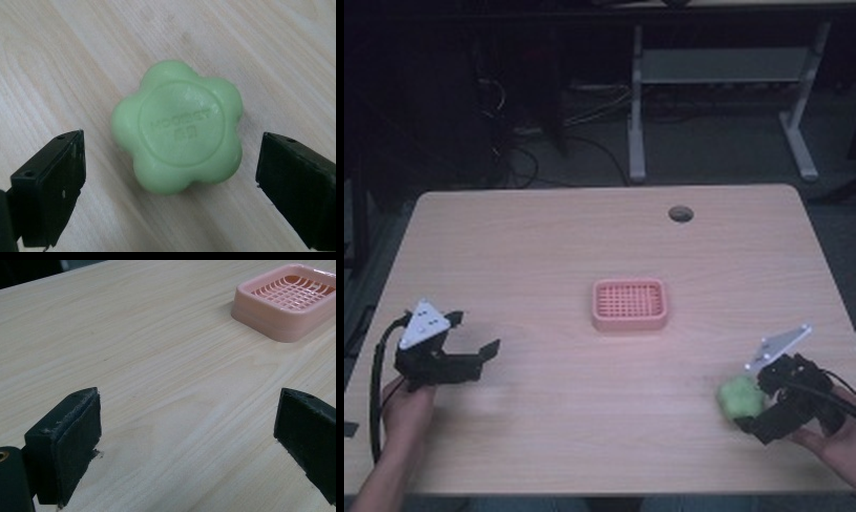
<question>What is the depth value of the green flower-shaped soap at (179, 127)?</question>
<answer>Approx. 10.3 cm</answer>
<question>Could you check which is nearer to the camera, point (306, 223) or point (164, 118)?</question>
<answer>Point (306, 223)</answer>
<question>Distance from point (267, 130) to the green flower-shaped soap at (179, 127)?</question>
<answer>Approx. 6.8 cm</answer>
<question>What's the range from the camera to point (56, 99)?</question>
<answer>Approx. 13.4 cm</answer>
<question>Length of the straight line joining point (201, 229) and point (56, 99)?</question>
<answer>Approx. 11.6 cm</answer>
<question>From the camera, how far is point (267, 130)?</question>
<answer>Approx. 14.3 cm</answer>
